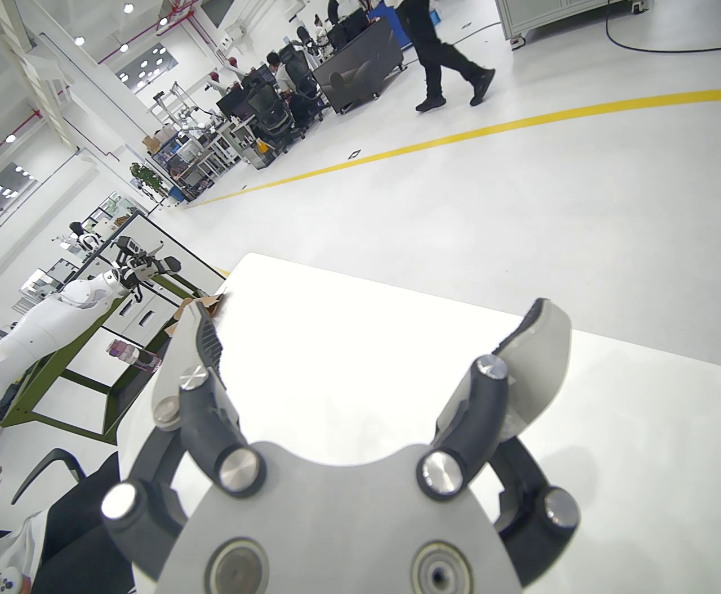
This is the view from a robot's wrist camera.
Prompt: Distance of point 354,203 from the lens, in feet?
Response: 6.4

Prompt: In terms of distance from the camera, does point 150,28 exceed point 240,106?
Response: yes

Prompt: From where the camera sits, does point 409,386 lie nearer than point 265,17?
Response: yes

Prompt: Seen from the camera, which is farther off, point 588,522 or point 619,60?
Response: point 619,60

